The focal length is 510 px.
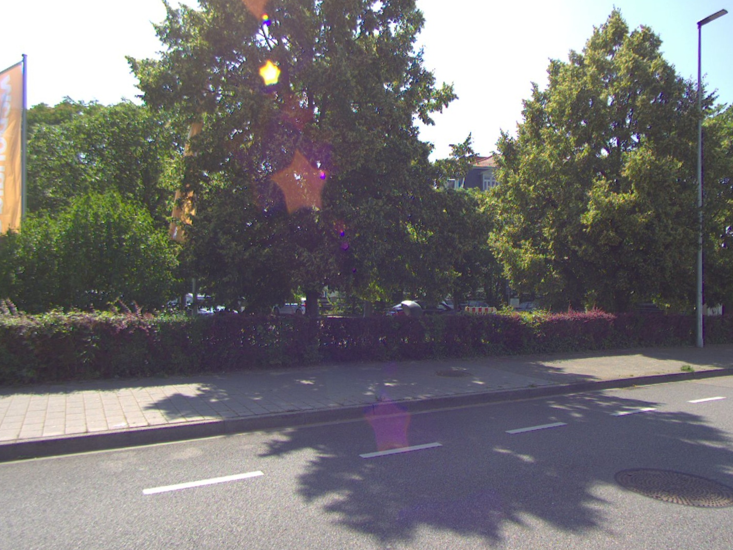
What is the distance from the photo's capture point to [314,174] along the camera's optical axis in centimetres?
1021

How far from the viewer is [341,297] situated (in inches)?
1679

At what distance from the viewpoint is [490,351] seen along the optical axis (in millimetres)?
12125

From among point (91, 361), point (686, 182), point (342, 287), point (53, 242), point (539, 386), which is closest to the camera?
point (91, 361)

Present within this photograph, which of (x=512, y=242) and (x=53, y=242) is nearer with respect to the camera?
(x=53, y=242)

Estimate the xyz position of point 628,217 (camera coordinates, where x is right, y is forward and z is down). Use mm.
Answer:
(7479, 14684, -1567)

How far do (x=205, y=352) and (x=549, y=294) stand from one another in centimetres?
1248

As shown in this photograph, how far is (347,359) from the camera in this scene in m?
10.2

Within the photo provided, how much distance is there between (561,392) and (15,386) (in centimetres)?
822

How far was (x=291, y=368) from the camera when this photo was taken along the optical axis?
30.1ft

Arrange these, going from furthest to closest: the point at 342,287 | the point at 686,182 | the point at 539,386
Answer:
the point at 686,182, the point at 342,287, the point at 539,386

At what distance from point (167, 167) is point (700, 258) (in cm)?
1821

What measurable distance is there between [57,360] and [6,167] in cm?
551

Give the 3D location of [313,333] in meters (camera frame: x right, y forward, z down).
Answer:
(-1.04, 9.82, 1.08)

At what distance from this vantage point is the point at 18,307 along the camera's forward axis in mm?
8859

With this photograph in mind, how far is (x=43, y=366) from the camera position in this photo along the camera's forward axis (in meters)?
7.59

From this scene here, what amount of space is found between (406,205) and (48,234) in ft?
23.1

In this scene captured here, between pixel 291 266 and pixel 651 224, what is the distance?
11094 mm

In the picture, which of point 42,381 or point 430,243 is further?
point 430,243

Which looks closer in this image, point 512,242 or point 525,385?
point 525,385

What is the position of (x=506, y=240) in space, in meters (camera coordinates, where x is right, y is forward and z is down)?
(4.92, 18.05, -1.15)

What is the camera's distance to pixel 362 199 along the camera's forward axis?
10.9 metres

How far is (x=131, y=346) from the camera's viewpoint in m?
8.12
